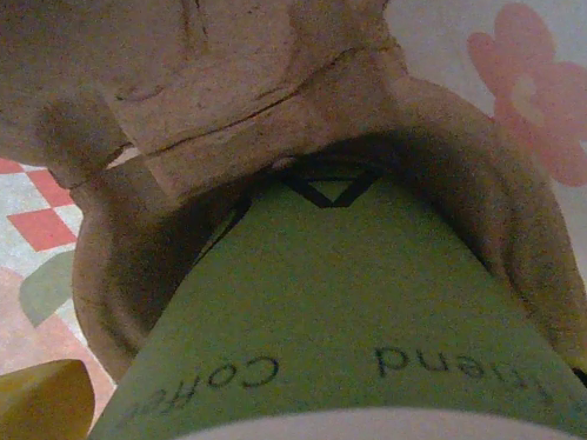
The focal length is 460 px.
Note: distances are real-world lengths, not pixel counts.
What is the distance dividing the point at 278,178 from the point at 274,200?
11mm

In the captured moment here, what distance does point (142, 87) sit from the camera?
0.305 ft

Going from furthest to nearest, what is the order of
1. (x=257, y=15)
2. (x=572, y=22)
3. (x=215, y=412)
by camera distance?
(x=572, y=22) → (x=257, y=15) → (x=215, y=412)

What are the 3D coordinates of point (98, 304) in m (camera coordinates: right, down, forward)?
(-0.048, 0.021, 0.116)

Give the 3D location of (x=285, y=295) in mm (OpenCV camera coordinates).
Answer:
(-1, 11, 68)

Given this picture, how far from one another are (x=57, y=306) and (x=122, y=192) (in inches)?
2.95

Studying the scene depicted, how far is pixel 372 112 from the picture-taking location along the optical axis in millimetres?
98

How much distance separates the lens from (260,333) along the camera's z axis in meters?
0.063

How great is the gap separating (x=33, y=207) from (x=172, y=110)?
0.077 metres

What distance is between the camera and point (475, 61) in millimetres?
122

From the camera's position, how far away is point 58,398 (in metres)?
0.085

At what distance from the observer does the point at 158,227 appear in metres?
0.112

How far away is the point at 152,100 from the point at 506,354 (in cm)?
7.8

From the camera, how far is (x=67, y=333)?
162 mm

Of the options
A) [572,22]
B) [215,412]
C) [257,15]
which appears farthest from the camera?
[572,22]

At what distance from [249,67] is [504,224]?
6.6 cm

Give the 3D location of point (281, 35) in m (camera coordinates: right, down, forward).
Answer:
(-0.002, -0.036, 0.089)

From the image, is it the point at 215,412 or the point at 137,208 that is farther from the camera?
the point at 137,208

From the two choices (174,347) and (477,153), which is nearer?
(174,347)

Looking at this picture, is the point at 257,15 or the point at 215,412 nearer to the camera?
the point at 215,412

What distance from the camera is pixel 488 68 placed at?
0.402 ft

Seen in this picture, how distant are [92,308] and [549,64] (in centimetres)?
13.6

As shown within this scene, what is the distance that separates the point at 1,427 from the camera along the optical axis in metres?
0.071
